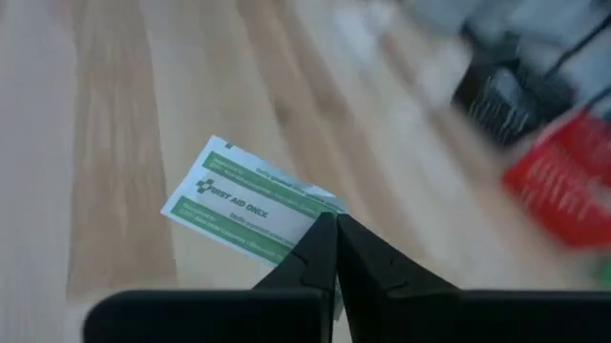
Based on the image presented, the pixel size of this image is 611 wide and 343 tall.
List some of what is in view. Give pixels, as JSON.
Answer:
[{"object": "packet", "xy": [250, 211]}]

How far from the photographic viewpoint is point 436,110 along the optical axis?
0.32 meters

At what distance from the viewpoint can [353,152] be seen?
0.802 ft

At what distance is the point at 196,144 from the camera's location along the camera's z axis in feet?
0.66

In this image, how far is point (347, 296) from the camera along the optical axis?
86 mm

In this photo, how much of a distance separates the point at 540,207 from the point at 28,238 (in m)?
0.38

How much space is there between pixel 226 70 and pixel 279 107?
5.1cm

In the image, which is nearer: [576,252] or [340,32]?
[576,252]

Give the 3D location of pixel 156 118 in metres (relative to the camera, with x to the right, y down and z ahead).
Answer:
(-0.097, -0.035, 0.200)

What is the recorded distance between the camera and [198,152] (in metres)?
0.20

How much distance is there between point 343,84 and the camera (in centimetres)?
29.2

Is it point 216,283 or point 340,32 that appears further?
point 340,32

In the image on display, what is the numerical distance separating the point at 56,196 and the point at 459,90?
0.38 metres

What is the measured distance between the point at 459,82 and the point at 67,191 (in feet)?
1.31

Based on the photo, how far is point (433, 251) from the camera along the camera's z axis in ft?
0.72

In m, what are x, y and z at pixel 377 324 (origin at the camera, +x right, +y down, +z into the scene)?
(0.015, 0.031, 0.063)

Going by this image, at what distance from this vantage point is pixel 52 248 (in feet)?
0.47

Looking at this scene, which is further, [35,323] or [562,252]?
[562,252]
